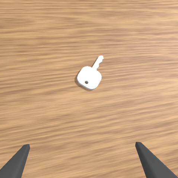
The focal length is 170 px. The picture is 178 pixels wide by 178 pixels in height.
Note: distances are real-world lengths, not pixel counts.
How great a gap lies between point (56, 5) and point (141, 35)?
0.125m

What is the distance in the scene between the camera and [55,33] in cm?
20.9

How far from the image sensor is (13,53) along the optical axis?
186mm

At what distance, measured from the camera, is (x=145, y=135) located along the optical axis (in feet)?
0.609

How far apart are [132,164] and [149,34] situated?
0.580 feet

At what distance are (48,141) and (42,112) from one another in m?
0.029

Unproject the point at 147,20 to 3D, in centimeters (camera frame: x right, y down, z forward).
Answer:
(8.7, -10.2, 25.7)

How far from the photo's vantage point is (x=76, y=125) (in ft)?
0.565

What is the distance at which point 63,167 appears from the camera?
15.4 centimetres

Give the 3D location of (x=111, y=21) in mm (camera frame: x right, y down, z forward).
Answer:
(31, -94, 239)

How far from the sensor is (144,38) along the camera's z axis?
24.1 centimetres

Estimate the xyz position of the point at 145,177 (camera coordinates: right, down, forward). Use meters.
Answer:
(0.055, 0.087, 0.169)

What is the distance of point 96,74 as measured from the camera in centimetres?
19.7

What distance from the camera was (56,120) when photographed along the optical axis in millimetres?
169

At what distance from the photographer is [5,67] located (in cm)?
17.7
